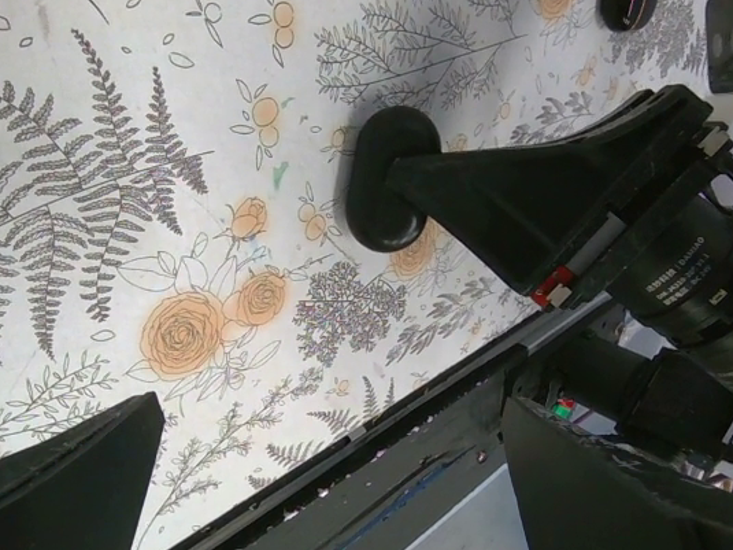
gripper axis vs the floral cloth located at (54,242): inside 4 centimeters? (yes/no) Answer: no
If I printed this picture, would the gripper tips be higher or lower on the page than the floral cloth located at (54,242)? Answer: lower
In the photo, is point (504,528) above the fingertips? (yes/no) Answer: no
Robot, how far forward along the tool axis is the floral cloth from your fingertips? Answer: 7.3 centimeters
